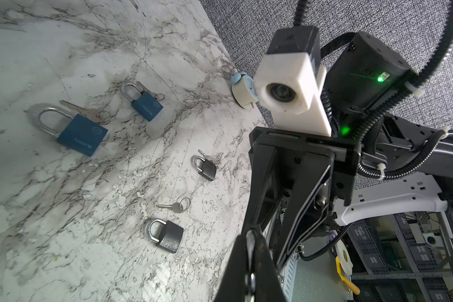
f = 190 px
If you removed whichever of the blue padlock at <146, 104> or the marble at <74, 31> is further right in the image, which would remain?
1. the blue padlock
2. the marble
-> 2
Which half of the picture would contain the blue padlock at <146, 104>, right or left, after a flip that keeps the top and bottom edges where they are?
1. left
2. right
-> 2
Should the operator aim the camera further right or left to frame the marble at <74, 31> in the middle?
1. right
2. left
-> 2
